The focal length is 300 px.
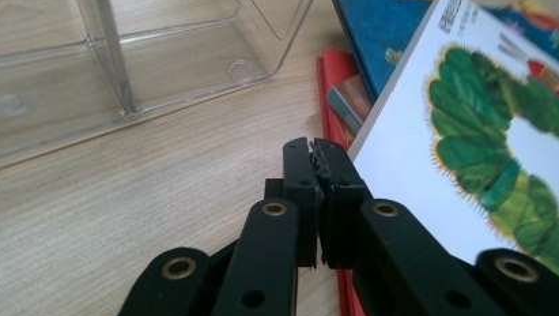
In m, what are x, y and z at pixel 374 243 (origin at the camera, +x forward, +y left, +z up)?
(0.063, -0.021, -0.018)

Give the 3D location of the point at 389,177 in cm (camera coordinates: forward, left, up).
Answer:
(11.1, -4.2, -0.7)

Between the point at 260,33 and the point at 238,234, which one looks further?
the point at 260,33

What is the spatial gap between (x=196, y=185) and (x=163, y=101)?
46mm

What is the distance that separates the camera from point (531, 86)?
16.7 centimetres

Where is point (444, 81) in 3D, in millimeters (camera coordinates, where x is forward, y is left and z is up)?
(145, -82, 38)

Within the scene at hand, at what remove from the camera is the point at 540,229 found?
0.395ft

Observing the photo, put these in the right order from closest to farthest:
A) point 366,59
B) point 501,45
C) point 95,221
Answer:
point 95,221, point 366,59, point 501,45

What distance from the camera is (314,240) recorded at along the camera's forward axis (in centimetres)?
8.0

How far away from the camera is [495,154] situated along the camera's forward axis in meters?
0.132

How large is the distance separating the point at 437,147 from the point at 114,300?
0.459 ft

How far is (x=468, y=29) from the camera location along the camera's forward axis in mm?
174

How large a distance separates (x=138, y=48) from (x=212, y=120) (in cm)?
5.5

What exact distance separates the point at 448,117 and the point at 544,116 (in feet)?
0.229

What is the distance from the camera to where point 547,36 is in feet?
0.745

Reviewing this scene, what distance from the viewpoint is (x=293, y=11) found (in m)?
0.198

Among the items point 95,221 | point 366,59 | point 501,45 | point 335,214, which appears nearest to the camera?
point 335,214

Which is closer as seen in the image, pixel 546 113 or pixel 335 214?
pixel 335 214

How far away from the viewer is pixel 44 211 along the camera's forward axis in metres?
0.112

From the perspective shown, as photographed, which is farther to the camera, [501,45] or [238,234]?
[501,45]

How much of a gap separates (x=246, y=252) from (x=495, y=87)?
165mm

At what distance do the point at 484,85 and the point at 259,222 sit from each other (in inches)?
5.98

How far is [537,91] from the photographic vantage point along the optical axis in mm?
166
